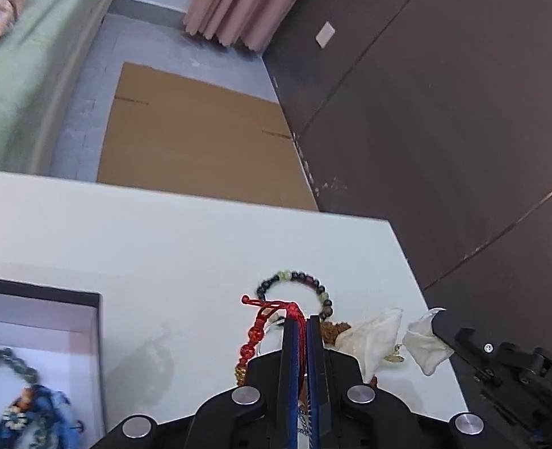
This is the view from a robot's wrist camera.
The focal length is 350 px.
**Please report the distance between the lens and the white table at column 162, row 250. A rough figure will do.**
26 centimeters

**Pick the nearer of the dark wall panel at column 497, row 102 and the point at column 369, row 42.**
the dark wall panel at column 497, row 102

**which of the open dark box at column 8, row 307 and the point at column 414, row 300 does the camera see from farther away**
the point at column 414, row 300

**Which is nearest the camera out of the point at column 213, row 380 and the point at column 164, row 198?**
the point at column 213, row 380

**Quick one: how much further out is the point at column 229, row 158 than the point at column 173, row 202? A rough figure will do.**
80 centimeters

